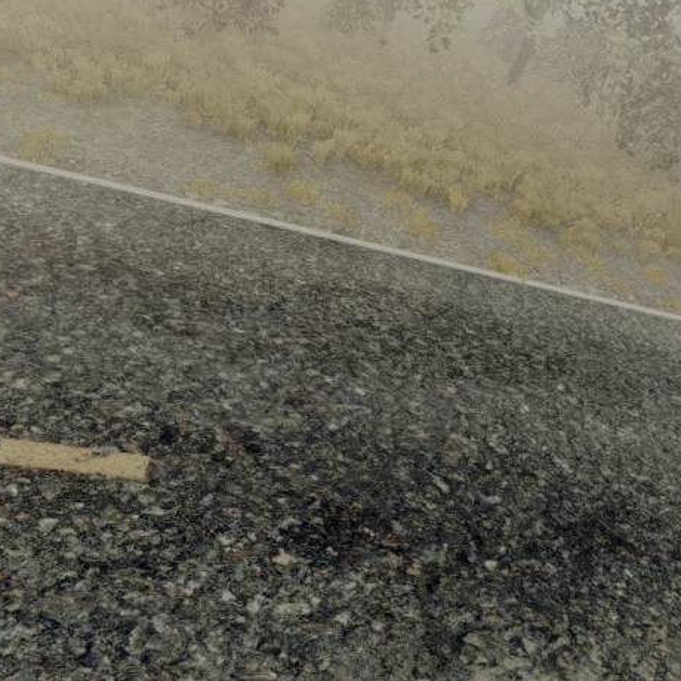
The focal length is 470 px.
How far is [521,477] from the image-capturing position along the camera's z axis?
13.8 ft

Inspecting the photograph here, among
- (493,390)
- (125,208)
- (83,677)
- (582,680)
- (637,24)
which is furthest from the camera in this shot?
(637,24)

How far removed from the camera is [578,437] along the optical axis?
4.73 meters

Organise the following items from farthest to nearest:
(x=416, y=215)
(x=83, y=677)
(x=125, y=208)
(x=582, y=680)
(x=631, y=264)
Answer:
(x=631, y=264), (x=416, y=215), (x=125, y=208), (x=582, y=680), (x=83, y=677)

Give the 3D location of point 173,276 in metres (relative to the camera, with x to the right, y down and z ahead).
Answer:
(-1.69, -0.68, 4.86)

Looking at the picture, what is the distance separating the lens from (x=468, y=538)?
3.71 meters

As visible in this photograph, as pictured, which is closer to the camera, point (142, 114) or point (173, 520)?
point (173, 520)

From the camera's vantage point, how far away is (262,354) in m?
4.42

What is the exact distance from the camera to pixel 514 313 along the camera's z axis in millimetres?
6064

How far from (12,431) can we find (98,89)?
21.3 feet

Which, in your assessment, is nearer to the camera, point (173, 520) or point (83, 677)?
point (83, 677)

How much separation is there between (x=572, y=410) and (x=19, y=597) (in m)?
4.75

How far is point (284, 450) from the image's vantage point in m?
3.81

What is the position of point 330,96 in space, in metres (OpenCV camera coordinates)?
(-0.20, -5.17, 9.55)

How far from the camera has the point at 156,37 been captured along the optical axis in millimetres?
9144

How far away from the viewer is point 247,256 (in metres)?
5.43

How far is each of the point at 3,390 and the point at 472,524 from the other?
11.8 ft

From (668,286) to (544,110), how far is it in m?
9.55

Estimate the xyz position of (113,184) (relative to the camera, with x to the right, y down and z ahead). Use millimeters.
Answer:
(-2792, -1947, 5807)

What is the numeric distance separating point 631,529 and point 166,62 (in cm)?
1055

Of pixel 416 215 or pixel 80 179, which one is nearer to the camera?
pixel 80 179

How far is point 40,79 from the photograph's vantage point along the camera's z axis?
7.52m

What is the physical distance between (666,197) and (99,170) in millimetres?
13247
